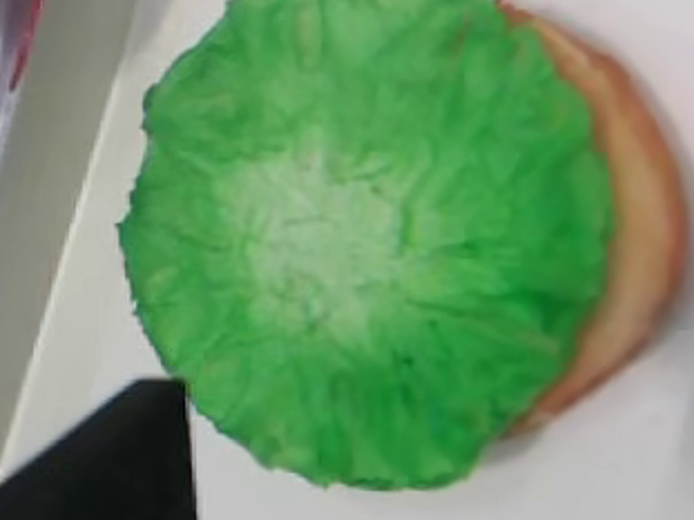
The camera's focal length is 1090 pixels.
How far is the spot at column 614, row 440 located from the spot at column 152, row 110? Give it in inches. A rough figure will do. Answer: My estimate is 5 inches.
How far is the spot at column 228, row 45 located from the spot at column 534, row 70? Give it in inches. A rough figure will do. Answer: My estimate is 3 inches.
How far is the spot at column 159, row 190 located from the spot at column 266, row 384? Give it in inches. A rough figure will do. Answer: My estimate is 2 inches.
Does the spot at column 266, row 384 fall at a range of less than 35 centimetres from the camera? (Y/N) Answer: Y
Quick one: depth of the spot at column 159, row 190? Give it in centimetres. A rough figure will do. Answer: 24 centimetres from the camera.
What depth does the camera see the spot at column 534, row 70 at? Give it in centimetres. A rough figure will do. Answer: It's 21 centimetres away.
